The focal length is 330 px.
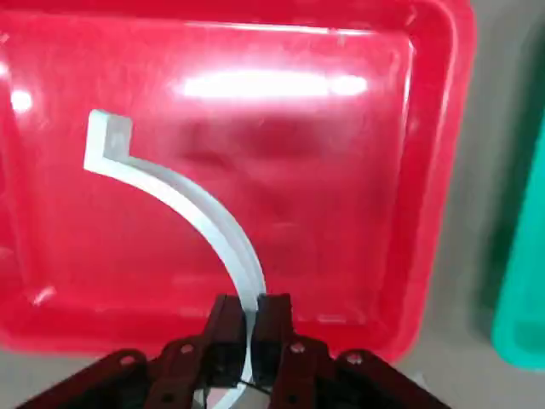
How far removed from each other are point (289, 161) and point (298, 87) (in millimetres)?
51

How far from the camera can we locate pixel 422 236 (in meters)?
0.224

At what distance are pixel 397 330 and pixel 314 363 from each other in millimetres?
180

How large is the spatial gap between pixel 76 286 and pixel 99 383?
214mm

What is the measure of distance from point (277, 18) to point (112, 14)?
10.6cm

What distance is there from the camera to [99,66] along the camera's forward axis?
0.220 metres

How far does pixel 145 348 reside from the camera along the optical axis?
24.6 cm

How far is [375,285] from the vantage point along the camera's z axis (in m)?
0.263

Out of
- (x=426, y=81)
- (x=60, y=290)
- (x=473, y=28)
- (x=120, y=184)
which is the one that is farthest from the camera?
(x=60, y=290)

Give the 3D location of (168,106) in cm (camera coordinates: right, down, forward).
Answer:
(-7.4, -7.0, 22.7)

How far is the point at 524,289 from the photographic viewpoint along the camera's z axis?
0.764 ft

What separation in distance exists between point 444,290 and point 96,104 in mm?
298

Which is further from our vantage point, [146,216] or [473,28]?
[146,216]

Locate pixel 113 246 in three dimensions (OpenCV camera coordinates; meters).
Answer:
(-0.126, 0.030, 0.256)

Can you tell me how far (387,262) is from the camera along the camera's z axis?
25.4 centimetres

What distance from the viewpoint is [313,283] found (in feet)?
0.861

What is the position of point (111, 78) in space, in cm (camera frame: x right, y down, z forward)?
(-11.1, -8.8, 22.2)

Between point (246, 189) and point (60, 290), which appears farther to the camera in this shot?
point (60, 290)

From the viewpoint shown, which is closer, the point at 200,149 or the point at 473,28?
the point at 473,28

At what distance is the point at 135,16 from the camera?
21.0 cm

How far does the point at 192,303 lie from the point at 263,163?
129 millimetres

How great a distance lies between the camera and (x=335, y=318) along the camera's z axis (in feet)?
0.889

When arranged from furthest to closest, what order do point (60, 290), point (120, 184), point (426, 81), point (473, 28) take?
point (60, 290) → point (120, 184) → point (426, 81) → point (473, 28)
